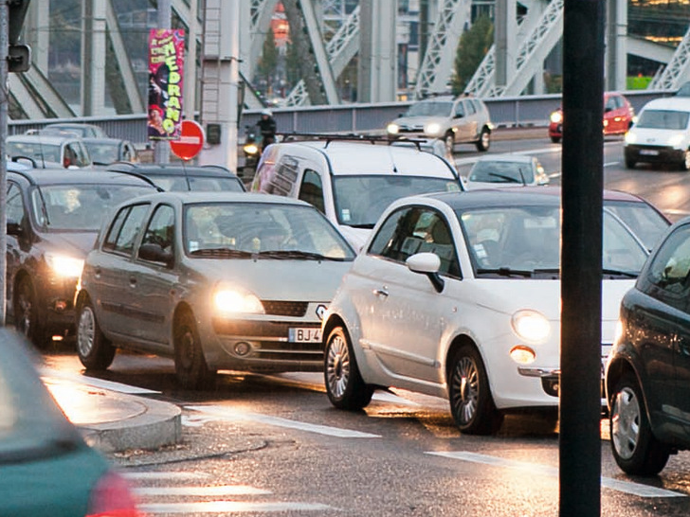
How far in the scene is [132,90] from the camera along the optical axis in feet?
252

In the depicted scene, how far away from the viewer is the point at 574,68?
23.6 ft

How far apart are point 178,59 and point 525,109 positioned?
138ft

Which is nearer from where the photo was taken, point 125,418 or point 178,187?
point 125,418

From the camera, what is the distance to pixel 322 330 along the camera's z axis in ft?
53.0

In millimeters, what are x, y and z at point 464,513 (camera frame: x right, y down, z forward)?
(584, 1245, 10520)

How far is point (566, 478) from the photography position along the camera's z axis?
723 cm

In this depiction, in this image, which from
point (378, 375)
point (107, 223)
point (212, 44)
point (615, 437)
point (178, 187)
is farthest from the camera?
point (212, 44)

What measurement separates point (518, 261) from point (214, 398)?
9.85ft

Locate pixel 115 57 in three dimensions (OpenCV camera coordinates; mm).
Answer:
(-8457, -7411, 78758)

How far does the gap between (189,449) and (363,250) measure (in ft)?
10.8

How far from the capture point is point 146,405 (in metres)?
14.1

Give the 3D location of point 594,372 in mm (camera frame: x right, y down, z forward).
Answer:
(832, 380, 7190)

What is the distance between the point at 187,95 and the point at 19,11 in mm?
33995

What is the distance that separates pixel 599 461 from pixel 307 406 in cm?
893

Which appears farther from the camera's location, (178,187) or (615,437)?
(178,187)

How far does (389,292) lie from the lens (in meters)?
15.0

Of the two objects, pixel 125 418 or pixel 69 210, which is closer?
pixel 125 418

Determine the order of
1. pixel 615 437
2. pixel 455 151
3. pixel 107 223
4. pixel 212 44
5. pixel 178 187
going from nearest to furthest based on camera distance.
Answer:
pixel 615 437
pixel 107 223
pixel 178 187
pixel 212 44
pixel 455 151

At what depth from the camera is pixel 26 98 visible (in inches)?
3084

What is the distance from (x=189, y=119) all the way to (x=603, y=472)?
26036mm

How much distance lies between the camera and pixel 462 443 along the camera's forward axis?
1360cm

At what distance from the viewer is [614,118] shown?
67.8m
